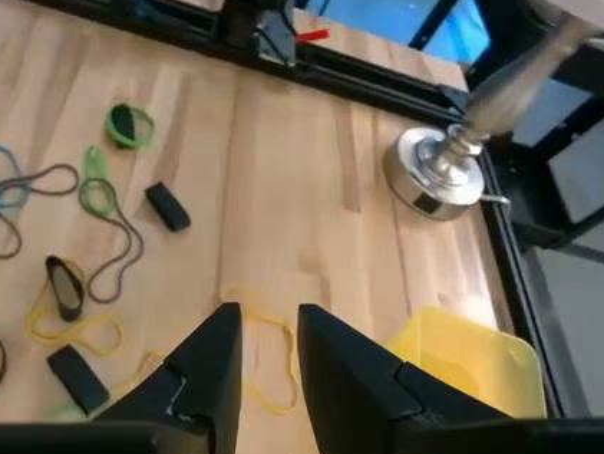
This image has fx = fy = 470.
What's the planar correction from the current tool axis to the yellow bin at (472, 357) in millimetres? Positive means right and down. +223, +204
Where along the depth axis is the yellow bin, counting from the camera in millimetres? 457
